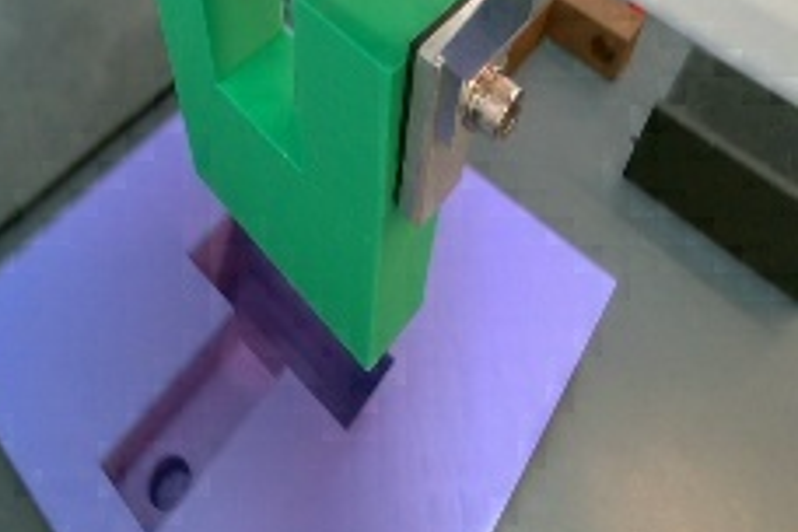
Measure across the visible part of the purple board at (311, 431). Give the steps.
Real span: about 23.9 cm
Endpoints: (1, 270), (492, 525)
Apparent span = sqrt((492 - 1)^2 + (525 - 270)^2) = 553 px
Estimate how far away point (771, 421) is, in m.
0.293
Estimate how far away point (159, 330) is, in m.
0.250
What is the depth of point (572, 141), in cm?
38.8
